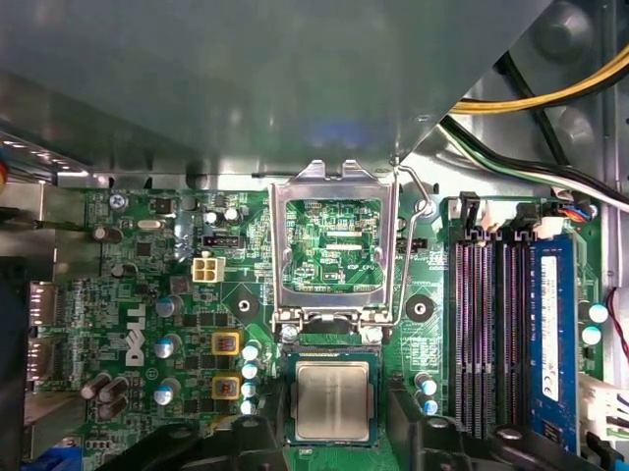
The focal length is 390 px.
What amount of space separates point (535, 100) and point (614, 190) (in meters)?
0.062

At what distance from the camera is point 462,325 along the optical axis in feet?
0.536

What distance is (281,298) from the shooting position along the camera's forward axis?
164mm

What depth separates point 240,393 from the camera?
15.9cm

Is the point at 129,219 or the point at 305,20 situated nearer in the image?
the point at 305,20

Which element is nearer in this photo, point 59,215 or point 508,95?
point 59,215

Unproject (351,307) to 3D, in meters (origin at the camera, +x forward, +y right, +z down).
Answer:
(0.161, 0.015, 0.028)

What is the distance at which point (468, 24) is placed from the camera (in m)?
0.061

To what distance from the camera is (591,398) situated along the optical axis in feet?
0.481

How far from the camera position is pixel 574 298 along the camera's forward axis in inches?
5.30

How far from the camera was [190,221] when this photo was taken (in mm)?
168

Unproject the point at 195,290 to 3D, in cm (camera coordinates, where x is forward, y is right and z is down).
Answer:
(16.7, -5.2, 2.2)

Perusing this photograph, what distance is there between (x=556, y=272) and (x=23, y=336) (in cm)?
18.0

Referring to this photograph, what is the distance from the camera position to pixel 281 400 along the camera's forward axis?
142mm

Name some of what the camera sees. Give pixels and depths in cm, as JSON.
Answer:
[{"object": "green motherboard", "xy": [148, 293], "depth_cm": 16.7}, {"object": "cpu", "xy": [334, 400], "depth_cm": 15.9}]

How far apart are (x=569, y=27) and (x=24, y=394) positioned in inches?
10.52

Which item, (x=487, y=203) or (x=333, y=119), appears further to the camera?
(x=487, y=203)

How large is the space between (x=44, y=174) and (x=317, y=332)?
0.458 ft
